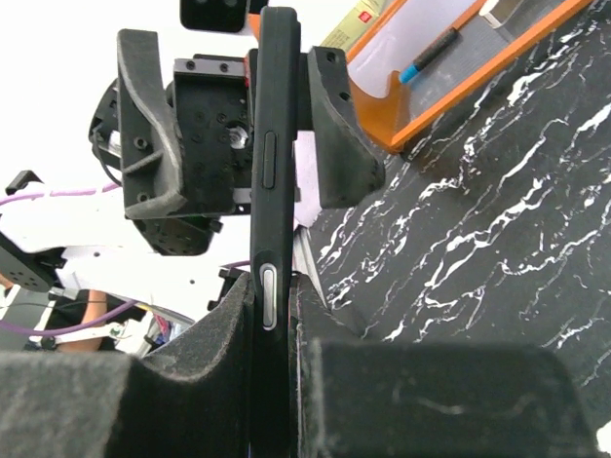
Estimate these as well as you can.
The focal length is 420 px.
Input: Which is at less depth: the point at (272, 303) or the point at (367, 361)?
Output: The point at (367, 361).
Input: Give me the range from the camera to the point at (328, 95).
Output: 0.239 metres.
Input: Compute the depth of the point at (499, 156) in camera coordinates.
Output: 0.440 metres.
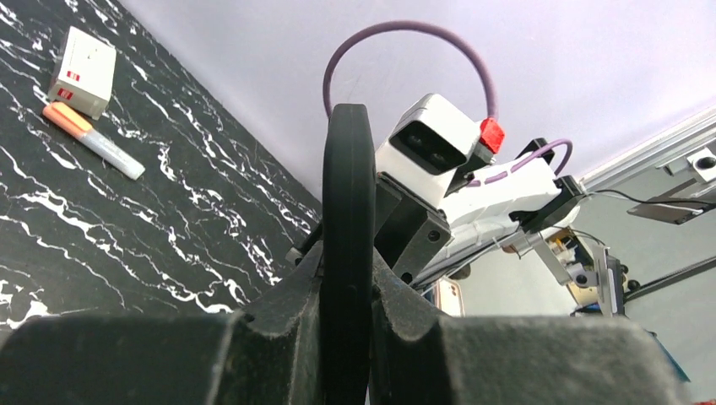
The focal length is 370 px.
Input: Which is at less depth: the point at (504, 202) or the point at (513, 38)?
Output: The point at (504, 202).
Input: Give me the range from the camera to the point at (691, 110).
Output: 0.664 metres.
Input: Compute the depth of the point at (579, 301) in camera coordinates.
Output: 2.443 metres.
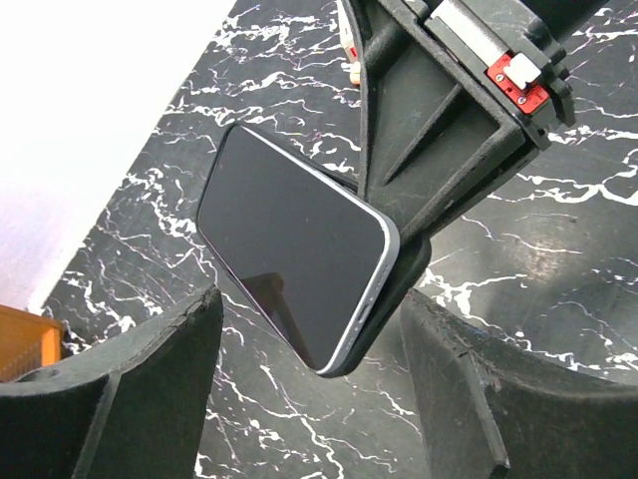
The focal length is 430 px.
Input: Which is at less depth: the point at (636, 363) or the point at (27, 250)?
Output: The point at (636, 363).
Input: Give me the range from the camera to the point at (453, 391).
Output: 0.093 metres.
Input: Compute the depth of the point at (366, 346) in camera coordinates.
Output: 0.171 metres.
